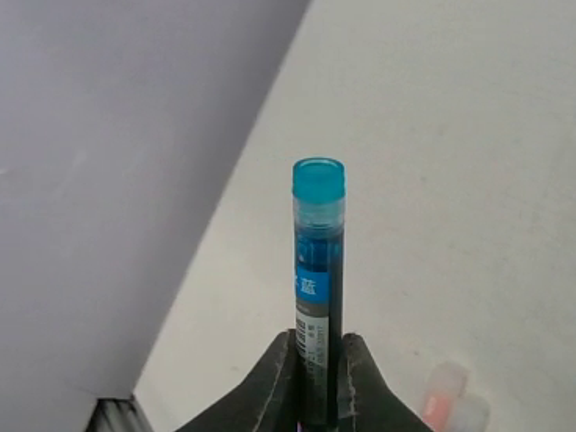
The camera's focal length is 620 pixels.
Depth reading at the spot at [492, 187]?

41.9 cm.

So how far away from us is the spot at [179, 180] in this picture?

73.0 cm.

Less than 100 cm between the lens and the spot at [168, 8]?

Yes.

